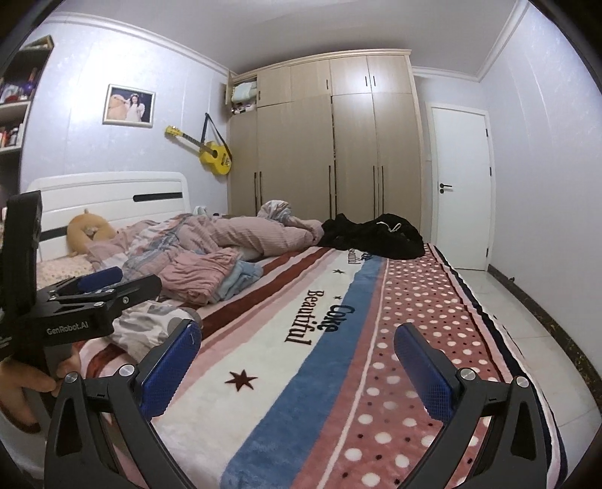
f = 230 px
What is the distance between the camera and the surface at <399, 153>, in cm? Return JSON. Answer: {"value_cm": 181.9}
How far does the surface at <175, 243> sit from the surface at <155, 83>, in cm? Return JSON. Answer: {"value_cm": 171.8}
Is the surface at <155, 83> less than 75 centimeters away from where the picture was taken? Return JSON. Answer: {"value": false}
